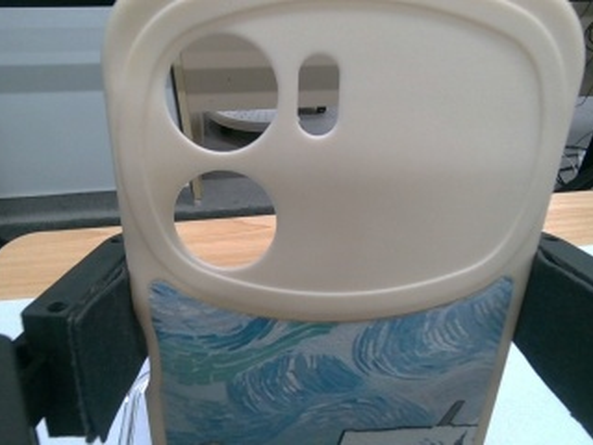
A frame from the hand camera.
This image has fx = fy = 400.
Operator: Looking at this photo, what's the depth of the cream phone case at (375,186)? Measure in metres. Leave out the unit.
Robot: 0.069
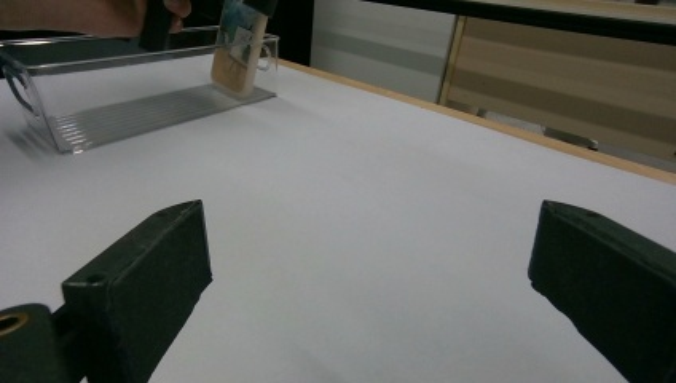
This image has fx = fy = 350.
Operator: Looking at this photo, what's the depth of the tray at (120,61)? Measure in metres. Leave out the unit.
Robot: 0.301
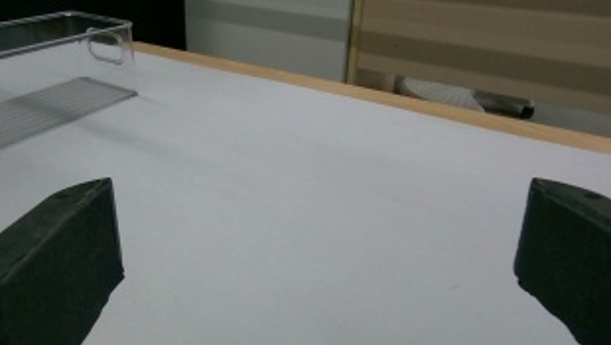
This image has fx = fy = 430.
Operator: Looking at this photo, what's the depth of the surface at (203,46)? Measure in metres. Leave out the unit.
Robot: 1.783
